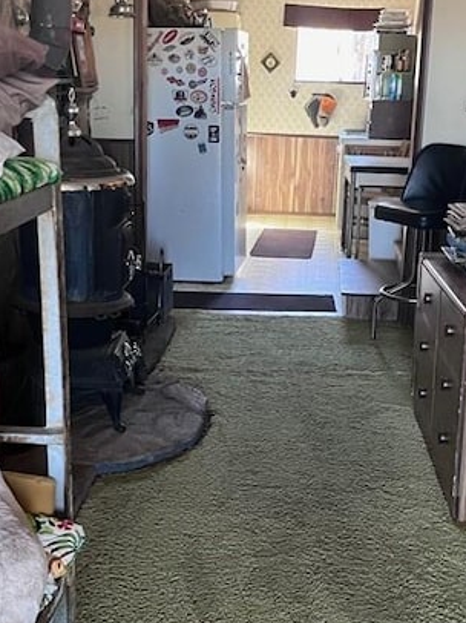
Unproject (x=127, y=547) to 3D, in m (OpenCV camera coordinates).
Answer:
(-0.30, 0.68, 2.60)

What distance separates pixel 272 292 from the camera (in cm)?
570

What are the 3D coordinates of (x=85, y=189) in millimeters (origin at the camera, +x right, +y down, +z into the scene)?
(-513, -421, 3219)

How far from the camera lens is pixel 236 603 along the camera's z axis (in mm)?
2325

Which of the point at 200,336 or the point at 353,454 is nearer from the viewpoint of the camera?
the point at 353,454

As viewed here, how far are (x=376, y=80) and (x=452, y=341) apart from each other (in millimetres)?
4619

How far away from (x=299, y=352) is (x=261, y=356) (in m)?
0.21

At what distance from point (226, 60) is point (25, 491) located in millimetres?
3911

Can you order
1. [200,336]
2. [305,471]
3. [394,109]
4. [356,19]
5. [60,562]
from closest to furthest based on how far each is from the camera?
[60,562] < [305,471] < [200,336] < [394,109] < [356,19]

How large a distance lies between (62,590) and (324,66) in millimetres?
7880

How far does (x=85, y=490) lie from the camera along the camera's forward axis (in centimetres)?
284

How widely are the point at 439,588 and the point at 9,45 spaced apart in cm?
170

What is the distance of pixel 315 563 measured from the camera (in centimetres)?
252

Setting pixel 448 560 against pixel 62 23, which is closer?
pixel 448 560

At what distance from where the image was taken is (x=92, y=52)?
4.75m

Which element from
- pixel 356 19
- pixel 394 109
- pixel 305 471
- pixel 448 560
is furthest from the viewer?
pixel 356 19

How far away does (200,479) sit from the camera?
304cm

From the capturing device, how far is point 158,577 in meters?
2.44

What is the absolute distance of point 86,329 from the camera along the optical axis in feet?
11.1

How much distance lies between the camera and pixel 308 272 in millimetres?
6315

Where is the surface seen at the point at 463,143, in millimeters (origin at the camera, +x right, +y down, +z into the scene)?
(1208, -875, 4783)

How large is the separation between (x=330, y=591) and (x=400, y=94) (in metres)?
5.21

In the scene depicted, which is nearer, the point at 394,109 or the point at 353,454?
the point at 353,454
